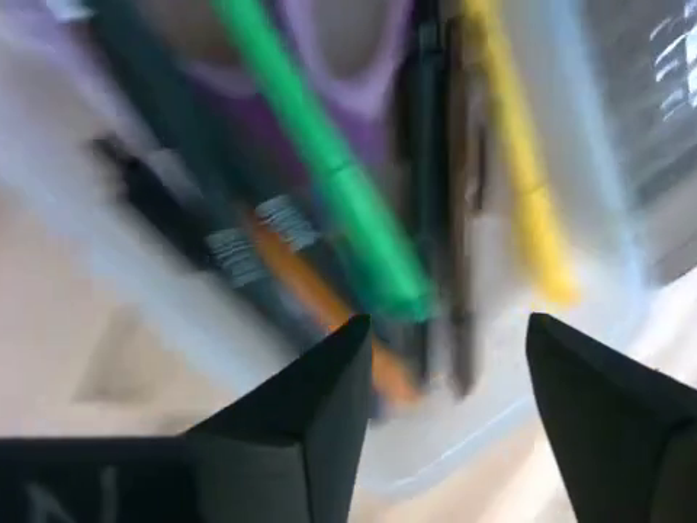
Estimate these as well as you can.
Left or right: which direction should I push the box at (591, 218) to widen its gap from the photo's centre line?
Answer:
right
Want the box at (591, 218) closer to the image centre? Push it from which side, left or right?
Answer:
right
